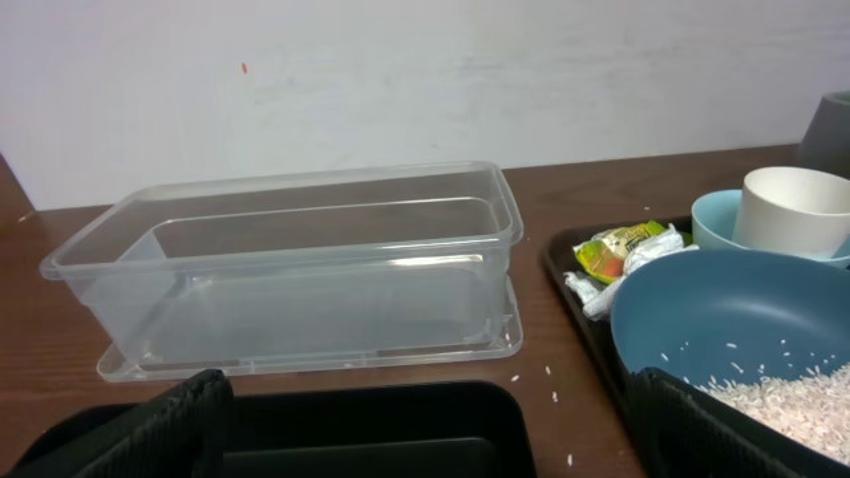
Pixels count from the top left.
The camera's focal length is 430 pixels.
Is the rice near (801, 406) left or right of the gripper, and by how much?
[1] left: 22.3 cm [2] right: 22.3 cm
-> [2]
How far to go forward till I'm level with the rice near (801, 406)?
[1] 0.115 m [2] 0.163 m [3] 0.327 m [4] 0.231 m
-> [1]
